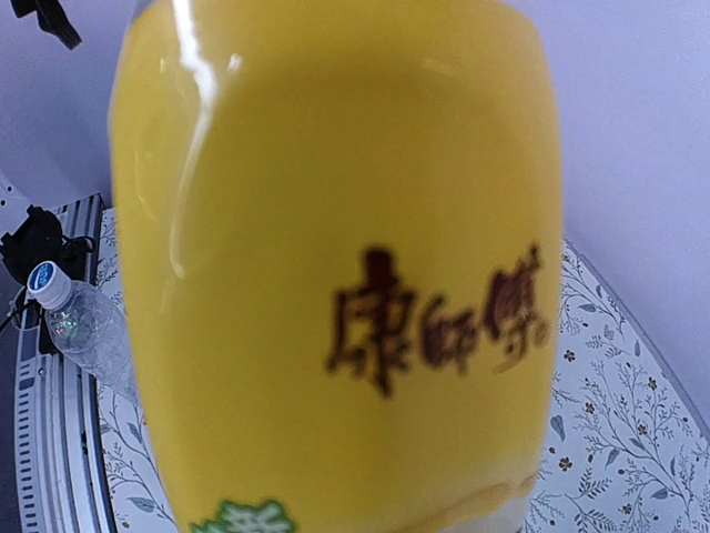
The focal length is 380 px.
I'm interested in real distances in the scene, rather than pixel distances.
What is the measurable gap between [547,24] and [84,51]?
708 millimetres

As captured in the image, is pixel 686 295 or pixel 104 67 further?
pixel 104 67

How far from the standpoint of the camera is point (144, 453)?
32.3 centimetres

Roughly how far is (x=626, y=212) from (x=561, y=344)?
221 millimetres

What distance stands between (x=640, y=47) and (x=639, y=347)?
41.4 centimetres

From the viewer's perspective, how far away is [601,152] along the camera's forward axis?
46.3 cm

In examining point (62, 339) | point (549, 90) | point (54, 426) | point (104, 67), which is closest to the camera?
point (62, 339)

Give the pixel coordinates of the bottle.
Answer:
(333, 267)

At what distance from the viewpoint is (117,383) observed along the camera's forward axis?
298 millimetres

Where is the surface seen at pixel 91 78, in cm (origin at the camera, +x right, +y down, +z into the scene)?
(-40.6, -28.5, 43.3)

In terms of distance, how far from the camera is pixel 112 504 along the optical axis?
281 millimetres

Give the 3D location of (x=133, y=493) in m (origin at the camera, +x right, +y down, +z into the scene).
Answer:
(-0.229, 0.235, 0.293)

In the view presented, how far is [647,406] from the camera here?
1.222ft

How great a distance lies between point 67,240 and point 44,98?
234 millimetres

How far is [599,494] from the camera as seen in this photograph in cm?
30.8

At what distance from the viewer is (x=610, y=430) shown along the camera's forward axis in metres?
0.357

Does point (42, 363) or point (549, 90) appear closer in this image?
point (42, 363)

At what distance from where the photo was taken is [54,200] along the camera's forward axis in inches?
21.37
